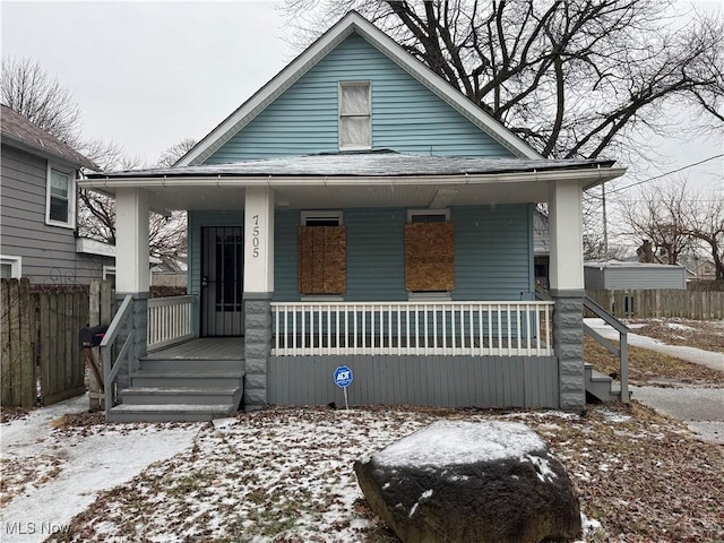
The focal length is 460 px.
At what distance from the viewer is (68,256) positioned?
35.2 ft

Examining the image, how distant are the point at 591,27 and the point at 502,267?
1183 cm

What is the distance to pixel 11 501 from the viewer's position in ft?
11.1

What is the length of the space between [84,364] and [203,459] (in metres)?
3.66

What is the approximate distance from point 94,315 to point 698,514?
6486 mm

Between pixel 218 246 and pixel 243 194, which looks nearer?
pixel 243 194

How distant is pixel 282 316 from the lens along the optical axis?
25.1ft

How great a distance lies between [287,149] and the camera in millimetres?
8414

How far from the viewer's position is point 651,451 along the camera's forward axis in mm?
4289

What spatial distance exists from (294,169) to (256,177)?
74cm

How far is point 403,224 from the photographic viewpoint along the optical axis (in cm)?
806

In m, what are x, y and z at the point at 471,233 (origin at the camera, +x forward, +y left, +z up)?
(8.05, -1.93, 0.67)

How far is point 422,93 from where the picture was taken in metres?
8.38

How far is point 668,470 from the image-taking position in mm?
3857

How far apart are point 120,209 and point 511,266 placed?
621cm

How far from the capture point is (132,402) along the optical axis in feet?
18.2

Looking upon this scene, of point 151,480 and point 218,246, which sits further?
point 218,246

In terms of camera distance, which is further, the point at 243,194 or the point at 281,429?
the point at 243,194

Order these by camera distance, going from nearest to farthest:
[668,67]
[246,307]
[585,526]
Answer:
[585,526], [246,307], [668,67]

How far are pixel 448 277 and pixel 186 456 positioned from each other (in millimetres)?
5122

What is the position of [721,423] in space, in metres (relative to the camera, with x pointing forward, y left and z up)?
(5.39, -4.25, -1.80)

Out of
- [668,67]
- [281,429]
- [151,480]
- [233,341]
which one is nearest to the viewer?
[151,480]

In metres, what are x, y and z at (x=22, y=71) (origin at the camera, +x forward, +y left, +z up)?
(22.05, 16.46, 9.67)
